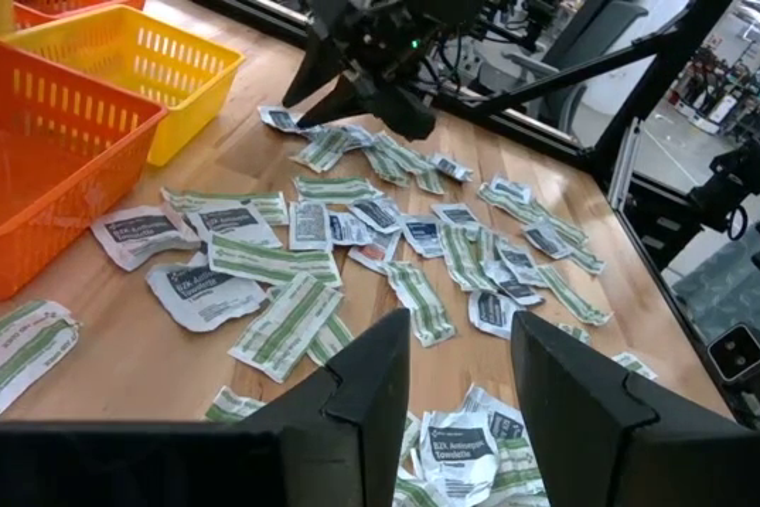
How far ahead along the tool axis is the green-striped adhesive bandage packet at <272, 344> from the TCP? Answer in a sentence. The green-striped adhesive bandage packet at <272, 344> is 5.5 inches ahead.
What planar move lines the claw up with the green-striped adhesive bandage packet at <272, 344>, no forward motion? Answer in a sentence. Correction is 3.9 inches to the left and 3.3 inches down.
What forward advance puts the fingertips level with the orange basket at <58, 128>? Tell me briefly. 8.8 inches ahead.
What horizontal-and-vertical displacement aligns the gripper with the orange basket at <58, 128>? Answer in a sentence. Move 10.2 inches to the left and 1.3 inches up to align with the orange basket at <58, 128>.
